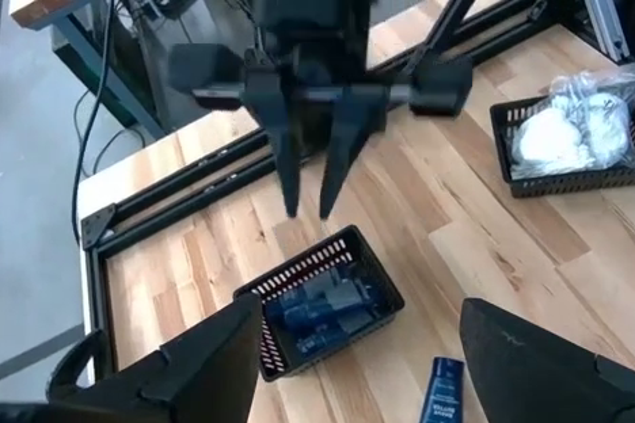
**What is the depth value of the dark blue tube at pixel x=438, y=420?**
15.6 in

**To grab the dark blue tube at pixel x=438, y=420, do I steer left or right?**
right

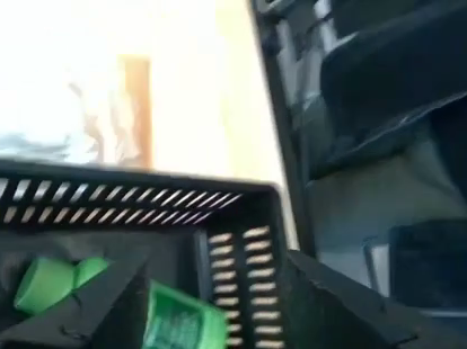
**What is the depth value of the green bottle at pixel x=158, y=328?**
6.4 in

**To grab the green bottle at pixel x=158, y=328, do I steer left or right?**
left

